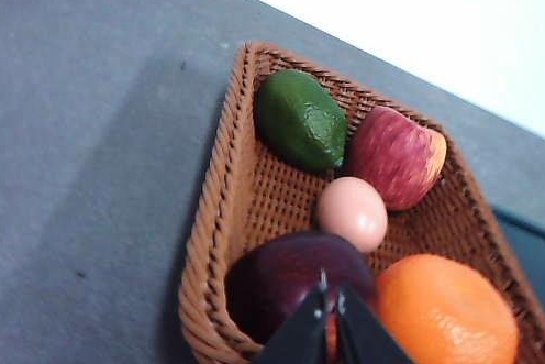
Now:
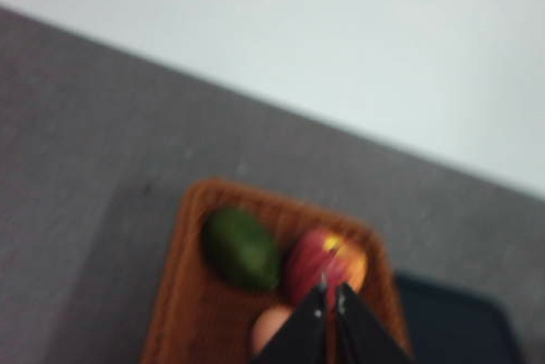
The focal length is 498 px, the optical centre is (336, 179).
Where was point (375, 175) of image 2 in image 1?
[418, 106]
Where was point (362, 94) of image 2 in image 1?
[404, 22]
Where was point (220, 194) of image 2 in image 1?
[275, 57]
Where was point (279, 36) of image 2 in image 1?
out of view
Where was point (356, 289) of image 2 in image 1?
[437, 170]
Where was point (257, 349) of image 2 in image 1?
[329, 215]
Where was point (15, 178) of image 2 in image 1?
[34, 24]
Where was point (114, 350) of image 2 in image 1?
[154, 204]
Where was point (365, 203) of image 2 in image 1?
hidden
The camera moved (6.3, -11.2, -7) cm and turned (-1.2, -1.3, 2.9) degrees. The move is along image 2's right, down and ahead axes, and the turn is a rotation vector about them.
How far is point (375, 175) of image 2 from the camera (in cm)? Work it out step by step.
Match in image 1: (418, 106)
Lens distortion: small
Corrected for the turn = (418, 106) rotated by (1.2, 1.3, -2.9) degrees = (426, 91)
Parallax in y = 91 - 175 = -84 px
Pixels from centre = 91 - 179 = -88 px
Depth = (focal length * move down - pixels from centre * move ahead) / parallax = (498 * (-11.2) - (-88) * (-7)) / (-84) = (-5577.6 - 616) / (-84) = -6193.6 / (-84) = 73.7 cm
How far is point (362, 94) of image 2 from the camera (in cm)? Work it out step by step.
Match in image 1: (404, 22)
Lens distortion: small
Corrected for the turn = (404, 22) rotated by (1.2, 1.3, -2.9) degrees = (408, 6)
Parallax in y = 6 - 94 = -88 px
Pixels from centre = 6 - 179 = -173 px
Depth = (focal length * move down - pixels from centre * move ahead) / parallax = (498 * (-11.2) - (-173) * (-7)) / (-88) = (-5577.6 - 1211) / (-88) = -6788.6 / (-88) = 77.1 cm
